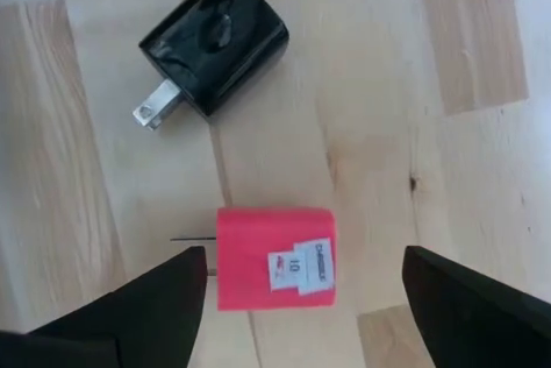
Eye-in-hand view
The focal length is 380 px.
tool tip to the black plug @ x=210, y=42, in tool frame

left 3.0 centimeters / up 6.1 centimeters / forward 2.8 centimeters

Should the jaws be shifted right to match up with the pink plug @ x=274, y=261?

nope

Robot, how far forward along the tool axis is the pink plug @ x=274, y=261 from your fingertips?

approx. 0.9 centimeters

